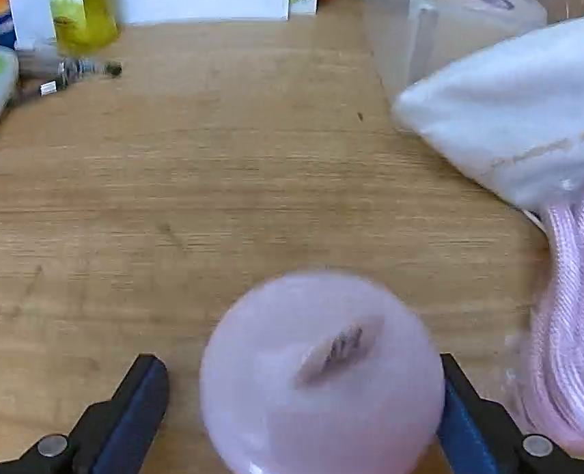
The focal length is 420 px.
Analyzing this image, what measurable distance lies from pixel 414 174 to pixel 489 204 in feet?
0.122

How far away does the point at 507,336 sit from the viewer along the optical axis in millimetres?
135

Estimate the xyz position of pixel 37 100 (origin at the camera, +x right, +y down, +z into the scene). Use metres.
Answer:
(-0.152, -0.083, 0.209)

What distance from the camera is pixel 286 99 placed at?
212mm

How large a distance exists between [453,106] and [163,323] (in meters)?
0.132

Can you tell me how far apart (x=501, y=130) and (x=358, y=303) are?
10.0 cm

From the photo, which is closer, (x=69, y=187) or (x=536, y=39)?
(x=536, y=39)

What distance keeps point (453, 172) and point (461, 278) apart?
0.060 m

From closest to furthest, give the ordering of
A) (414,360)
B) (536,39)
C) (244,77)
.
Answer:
(414,360), (536,39), (244,77)

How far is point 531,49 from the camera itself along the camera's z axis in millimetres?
125

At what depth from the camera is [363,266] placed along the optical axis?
15.1 cm

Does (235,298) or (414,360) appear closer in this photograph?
(414,360)

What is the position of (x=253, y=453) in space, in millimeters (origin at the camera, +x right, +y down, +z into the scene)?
(-8, 46, 80)

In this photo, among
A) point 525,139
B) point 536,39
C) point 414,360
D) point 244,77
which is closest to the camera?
point 414,360

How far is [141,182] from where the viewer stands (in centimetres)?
17.0

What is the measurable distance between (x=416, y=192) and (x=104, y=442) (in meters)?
0.152

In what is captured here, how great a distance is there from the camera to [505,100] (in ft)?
0.456

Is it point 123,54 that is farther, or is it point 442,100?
point 123,54

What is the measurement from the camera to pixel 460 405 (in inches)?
3.43

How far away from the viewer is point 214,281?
143 mm

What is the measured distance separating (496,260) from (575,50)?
90 millimetres

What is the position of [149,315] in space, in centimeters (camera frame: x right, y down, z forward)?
(-4.8, 2.6, 13.4)

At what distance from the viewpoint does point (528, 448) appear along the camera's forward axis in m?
0.067
